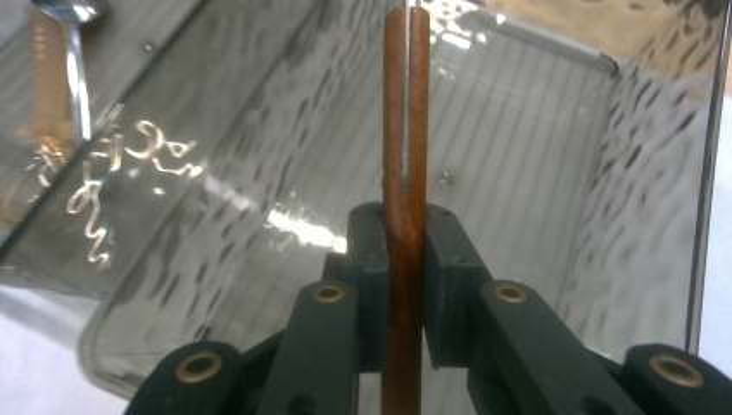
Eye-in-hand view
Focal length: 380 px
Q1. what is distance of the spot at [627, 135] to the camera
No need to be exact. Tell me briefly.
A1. I'd say 7 in.

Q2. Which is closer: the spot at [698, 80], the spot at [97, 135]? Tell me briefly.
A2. The spot at [97, 135] sits closer.

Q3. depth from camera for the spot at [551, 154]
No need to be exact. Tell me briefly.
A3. Estimated at 8 in.

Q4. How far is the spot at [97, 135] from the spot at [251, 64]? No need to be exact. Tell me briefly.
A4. Estimated: 3 in.

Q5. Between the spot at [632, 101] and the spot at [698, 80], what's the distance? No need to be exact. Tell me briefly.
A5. The distance is about 2 in.

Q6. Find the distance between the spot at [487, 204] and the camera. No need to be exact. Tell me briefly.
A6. It's 8 in away.

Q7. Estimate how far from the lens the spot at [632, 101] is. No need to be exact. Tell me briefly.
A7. The camera is 8 in from the spot at [632, 101].

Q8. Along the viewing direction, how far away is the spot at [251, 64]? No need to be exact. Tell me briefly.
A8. Around 7 in.

